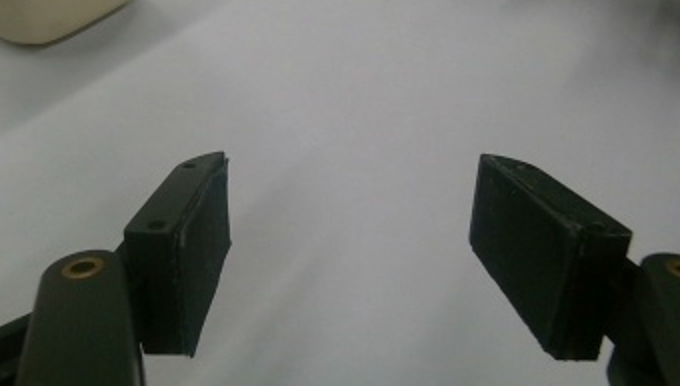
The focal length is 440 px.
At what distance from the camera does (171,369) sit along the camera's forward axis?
147mm

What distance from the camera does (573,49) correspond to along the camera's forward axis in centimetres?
31.0

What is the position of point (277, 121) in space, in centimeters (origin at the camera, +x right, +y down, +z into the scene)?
(-3.1, -3.6, 21.2)

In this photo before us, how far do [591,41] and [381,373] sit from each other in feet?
0.942

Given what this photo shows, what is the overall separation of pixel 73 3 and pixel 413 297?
202 millimetres

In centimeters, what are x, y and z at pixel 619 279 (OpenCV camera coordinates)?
(4.6, 1.4, 7.5)

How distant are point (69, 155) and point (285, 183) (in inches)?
3.66

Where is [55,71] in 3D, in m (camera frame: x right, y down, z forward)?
(-0.135, -0.058, 0.194)

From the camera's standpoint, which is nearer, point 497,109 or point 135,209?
point 135,209

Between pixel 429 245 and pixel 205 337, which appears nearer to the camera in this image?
pixel 205 337

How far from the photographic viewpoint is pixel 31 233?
0.512 feet

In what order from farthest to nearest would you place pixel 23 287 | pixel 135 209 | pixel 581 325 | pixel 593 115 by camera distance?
pixel 593 115 > pixel 135 209 > pixel 23 287 > pixel 581 325

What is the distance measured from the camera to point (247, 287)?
0.550ft

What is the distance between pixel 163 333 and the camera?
74 millimetres

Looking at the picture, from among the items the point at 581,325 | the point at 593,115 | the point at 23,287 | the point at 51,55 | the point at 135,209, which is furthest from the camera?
the point at 593,115

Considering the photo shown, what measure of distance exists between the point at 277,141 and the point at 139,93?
0.070 m

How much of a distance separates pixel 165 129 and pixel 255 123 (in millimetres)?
42

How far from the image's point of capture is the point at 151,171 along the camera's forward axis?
182 millimetres

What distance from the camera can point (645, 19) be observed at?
355 mm

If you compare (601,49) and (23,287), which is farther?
(601,49)

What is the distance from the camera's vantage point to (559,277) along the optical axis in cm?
7.7

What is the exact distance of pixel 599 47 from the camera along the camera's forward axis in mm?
319

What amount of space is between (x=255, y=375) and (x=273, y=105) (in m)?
0.126
